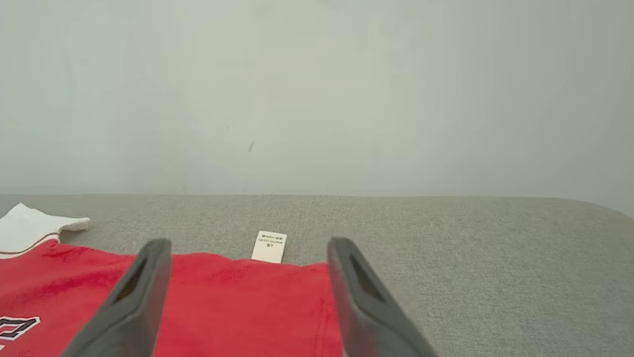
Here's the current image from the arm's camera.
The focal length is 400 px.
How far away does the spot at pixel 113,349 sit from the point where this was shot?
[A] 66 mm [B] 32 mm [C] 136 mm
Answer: A
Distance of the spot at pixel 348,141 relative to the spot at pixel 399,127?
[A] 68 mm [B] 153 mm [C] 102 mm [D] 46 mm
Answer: A
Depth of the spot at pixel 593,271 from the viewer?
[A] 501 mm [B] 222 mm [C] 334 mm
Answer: C
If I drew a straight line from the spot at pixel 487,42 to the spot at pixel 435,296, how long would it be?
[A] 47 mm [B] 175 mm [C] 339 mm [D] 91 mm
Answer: C
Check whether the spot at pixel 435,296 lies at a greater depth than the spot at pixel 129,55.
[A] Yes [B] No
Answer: B
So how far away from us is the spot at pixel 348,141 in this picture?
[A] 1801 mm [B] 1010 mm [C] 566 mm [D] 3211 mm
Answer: C
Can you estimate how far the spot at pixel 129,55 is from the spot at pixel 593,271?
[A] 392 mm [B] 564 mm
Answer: B
